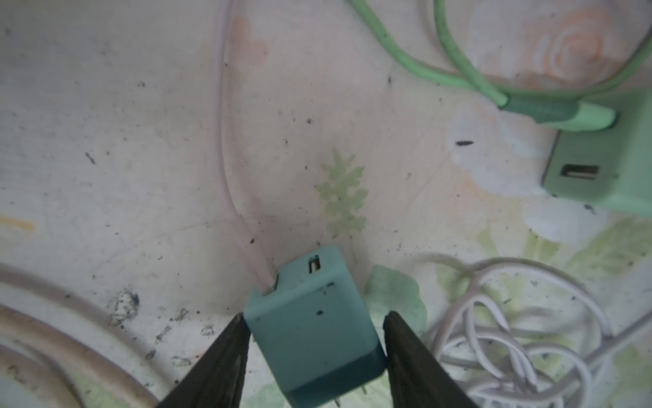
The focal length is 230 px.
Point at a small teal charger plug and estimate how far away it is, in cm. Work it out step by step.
Pixel: (311, 326)
Edge pixels: (263, 353), (365, 305)
Apparent size = √((365 - 263)² + (353 - 305)²) = 113 px
True size ≈ 3.9 cm
Distance = focal length · true size / apparent size = 230 · 3.9 / 113 = 7.9 cm
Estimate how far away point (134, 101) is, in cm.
8.5
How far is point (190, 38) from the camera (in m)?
0.083
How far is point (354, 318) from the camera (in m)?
0.079
